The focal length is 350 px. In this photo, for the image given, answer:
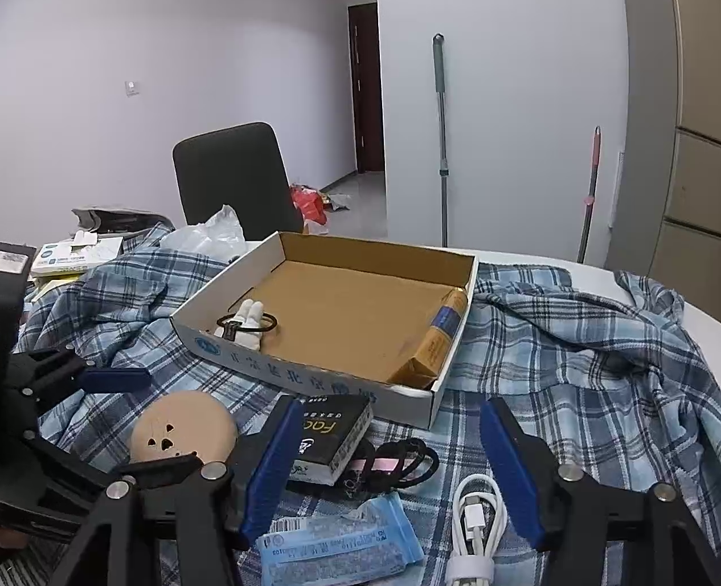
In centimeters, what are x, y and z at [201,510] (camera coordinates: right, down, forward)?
(-3.6, 4.7, 6.1)

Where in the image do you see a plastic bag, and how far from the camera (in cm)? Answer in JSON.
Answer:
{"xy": [207, 236], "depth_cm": 44.8}

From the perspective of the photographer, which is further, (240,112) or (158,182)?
(240,112)

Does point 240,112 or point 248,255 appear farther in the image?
point 240,112

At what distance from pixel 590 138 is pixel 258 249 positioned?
4.069 ft

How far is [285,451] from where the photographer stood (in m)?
0.096

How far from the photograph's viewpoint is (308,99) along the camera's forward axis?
2.918 m

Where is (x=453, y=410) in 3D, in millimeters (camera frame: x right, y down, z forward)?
(65, 82, 231)

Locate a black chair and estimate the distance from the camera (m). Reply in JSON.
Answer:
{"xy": [229, 176], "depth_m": 1.020}

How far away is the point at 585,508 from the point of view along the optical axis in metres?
0.055

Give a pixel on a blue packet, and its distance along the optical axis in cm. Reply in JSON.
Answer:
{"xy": [332, 549], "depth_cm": 12.9}

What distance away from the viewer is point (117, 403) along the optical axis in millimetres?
238

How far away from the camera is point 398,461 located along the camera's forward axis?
17.8 centimetres

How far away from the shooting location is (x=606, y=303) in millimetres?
261

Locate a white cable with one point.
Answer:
(471, 558)

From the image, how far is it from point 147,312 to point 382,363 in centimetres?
26.5

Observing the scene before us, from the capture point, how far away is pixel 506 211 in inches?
49.96

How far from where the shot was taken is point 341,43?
321.6cm

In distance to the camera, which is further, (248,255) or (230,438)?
(248,255)

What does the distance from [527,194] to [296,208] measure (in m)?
0.889

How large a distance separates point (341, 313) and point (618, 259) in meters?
1.196
